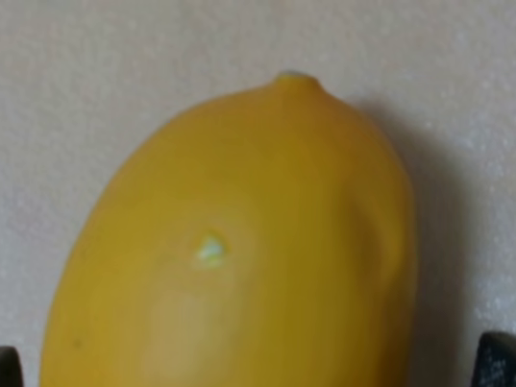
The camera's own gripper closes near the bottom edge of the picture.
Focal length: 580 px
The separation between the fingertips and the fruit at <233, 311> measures 5 centimetres.
